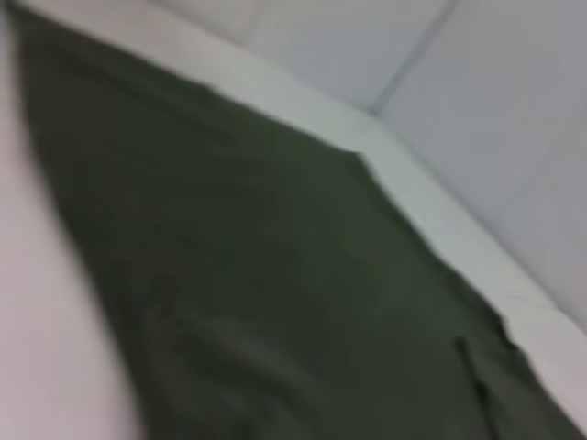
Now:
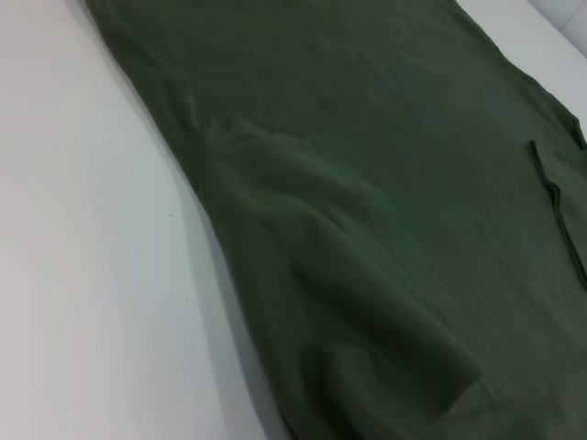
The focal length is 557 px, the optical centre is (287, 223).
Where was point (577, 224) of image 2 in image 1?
[506, 428]
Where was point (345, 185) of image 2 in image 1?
[277, 380]
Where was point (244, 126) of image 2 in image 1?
[180, 311]
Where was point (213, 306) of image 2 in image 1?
out of view
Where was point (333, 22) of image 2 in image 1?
[279, 209]
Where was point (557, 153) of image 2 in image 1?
[485, 350]
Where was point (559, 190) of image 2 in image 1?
[490, 391]
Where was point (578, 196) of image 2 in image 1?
[506, 397]
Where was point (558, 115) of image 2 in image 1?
[485, 311]
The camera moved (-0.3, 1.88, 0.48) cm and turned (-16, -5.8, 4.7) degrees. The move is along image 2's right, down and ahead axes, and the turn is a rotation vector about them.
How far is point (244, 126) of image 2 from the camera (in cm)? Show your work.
In image 1: (180, 311)
Lens distortion: small
Corrected for the turn = (180, 311) rotated by (16, 5.8, -4.7) degrees = (239, 160)
Parallax in y = 160 − 126 = 34 px
Pixels from centre = 160 − 223 = -63 px
Depth = (focal length × move down − pixels from centre × move ahead) ÷ parallax = (557 × 1.88 − (-63) × 0.48) ÷ 34 = (1047.16 − (-30.24)) ÷ 34 = 1077.4 ÷ 34 = 31.7 cm
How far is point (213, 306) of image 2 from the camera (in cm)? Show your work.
In image 1: out of view, so can't triangulate
Estimated depth ≈ 23.7 cm
